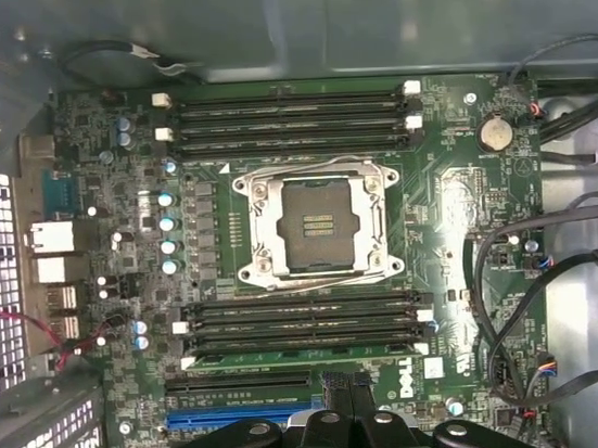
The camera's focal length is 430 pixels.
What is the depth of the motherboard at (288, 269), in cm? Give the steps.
True size ≈ 25.9 cm
Edges: (49, 284), (472, 259)
Size in the image = √((472 - 49)² + (284 - 259)²) = 424 px
Distance = focal length × true size / size in the image = 430 × 25.9 / 424 = 26.3 cm
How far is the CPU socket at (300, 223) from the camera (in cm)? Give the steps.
True size ≈ 8.5 cm
Edges: (250, 227), (385, 218)
Size in the image = √((385 - 250)² + (227 - 218)²) = 135 px
Distance = focal length × true size / size in the image = 430 × 8.5 / 135 = 27.1 cm
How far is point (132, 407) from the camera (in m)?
0.273
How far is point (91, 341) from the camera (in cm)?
26.2
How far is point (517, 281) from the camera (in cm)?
27.4
